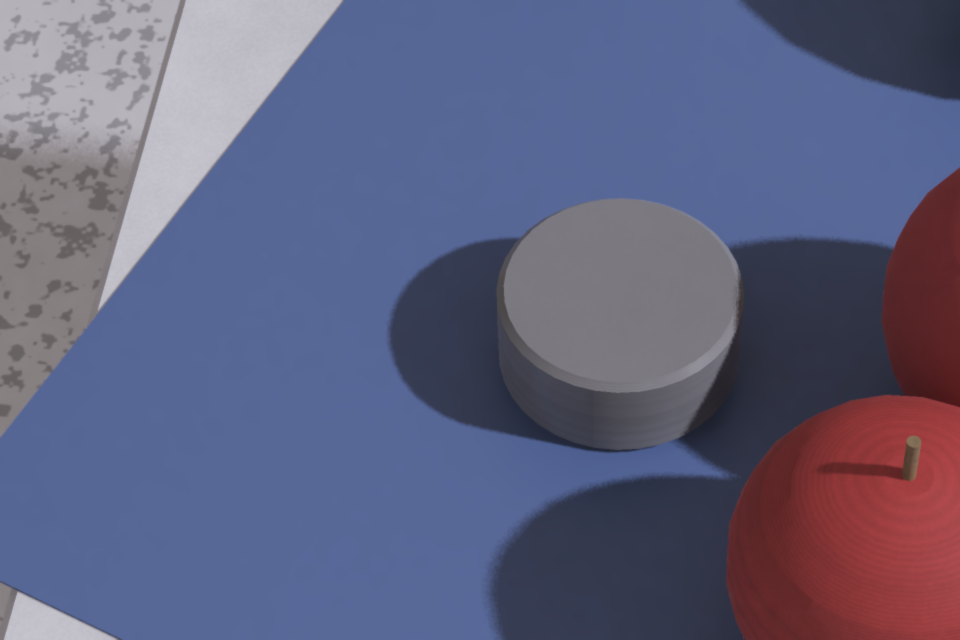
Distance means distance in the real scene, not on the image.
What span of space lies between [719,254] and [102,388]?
12.9cm

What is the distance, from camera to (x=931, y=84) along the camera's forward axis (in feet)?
2.119

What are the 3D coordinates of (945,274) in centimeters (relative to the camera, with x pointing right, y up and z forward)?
(8.6, 0.8, 54.3)

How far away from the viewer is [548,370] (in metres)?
0.574

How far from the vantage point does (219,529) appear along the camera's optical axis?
1.900 ft

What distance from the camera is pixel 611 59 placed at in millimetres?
653

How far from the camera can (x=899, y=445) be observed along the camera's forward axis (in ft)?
1.700

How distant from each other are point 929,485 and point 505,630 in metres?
0.095

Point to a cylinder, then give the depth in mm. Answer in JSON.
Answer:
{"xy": [619, 323], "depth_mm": 580}

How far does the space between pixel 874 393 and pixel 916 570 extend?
9.3 cm

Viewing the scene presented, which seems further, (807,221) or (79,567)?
(807,221)

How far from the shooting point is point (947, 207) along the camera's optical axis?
550mm

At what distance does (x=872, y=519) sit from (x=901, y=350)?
55mm

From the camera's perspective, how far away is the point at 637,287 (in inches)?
23.03

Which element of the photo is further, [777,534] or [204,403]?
[204,403]

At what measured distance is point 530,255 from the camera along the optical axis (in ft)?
1.938

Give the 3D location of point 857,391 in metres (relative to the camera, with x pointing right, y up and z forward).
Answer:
(0.077, -0.015, 0.595)

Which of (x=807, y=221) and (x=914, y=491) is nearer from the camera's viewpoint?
(x=914, y=491)
